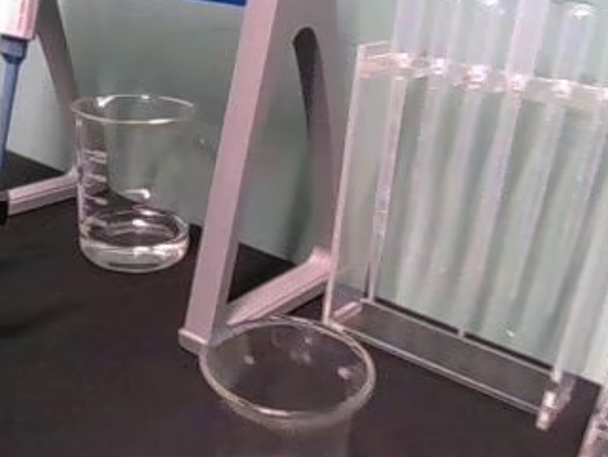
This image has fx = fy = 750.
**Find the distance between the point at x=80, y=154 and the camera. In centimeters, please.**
54.6 centimeters.

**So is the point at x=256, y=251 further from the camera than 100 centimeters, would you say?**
No.

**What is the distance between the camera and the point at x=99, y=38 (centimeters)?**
69.2 centimeters.

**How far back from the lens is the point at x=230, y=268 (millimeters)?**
459 millimeters.

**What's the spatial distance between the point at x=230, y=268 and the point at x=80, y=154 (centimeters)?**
16.8 centimeters.

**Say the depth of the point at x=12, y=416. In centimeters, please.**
38.8 centimeters.

